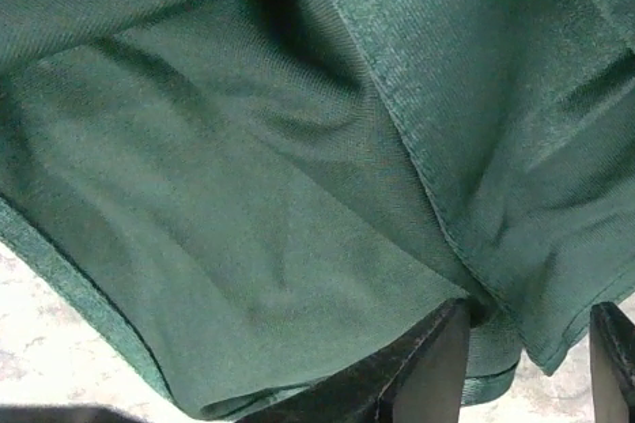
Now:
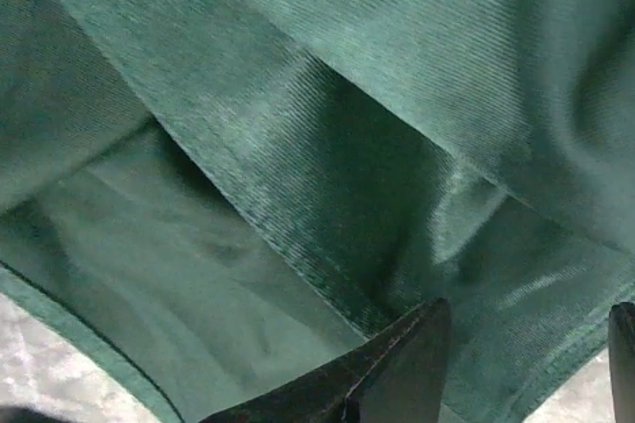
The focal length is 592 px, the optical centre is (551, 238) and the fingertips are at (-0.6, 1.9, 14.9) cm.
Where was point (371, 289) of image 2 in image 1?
[467, 193]
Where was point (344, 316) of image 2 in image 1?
[443, 221]
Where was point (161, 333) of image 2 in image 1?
[143, 255]
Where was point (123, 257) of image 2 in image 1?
[109, 157]
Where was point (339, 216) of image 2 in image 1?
[463, 100]
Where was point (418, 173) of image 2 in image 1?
[526, 68]
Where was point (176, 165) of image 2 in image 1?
[263, 27]
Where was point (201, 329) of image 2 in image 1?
[201, 250]
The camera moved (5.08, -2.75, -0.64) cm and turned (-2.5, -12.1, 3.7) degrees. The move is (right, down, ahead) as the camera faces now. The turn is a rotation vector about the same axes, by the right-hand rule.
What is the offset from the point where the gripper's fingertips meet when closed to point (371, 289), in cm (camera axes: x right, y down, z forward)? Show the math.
Match in image 1: (467, 193)
Lens distortion: small
With the camera's turn undone = (467, 193) rotated by (2.5, 12.1, -3.7) degrees = (589, 169)
Parallax in x = 589 - 371 = 218 px
Pixels from centre = 589 - 551 = 38 px
Depth = (focal length × move right - pixels from centre × move ahead) / parallax = (592 × 5.08 - 38 × (-0.64)) / 218 = (3007.36 - (-24.32)) / 218 = 3031.68 / 218 = 13.9 cm
Right of the camera = (x - centre x) × depth / focal length = (371 - 551) × 13.9 / 592 = -4.2 cm
Down from the camera = (y - centre y) × depth / focal length = (289 - 238) × 13.9 / 592 = 1.2 cm
From the fingertips = (right, down, depth) - fingertips = (-4.2, 1.2, 13.9) - (-0.6, 1.9, 14.9) = (-3.6, -0.7, -1.0) cm
Between the fingers? maybe
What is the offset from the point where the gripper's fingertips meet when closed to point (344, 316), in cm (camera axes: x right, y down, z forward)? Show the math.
Match in image 1: (443, 221)
Lens distortion: small
With the camera's turn undone = (443, 221) rotated by (2.5, 12.1, -3.7) degrees = (567, 198)
Parallax in x = 567 - 344 = 223 px
Pixels from centre = 567 - 551 = 16 px
Depth = (focal length × move right - pixels from centre × move ahead) / parallax = (592 × 5.08 - 16 × (-0.64)) / 223 = (3007.36 - (-10.24)) / 223 = 3017.6 / 223 = 13.5 cm
Right of the camera = (x - centre x) × depth / focal length = (344 - 551) × 13.5 / 592 = -4.7 cm
Down from the camera = (y - centre y) × depth / focal length = (316 - 238) × 13.5 / 592 = 1.8 cm
From the fingertips = (right, down, depth) - fingertips = (-4.7, 1.8, 13.5) - (-0.6, 1.9, 14.9) = (-4.1, -0.1, -1.4) cm
Between the fingers? maybe
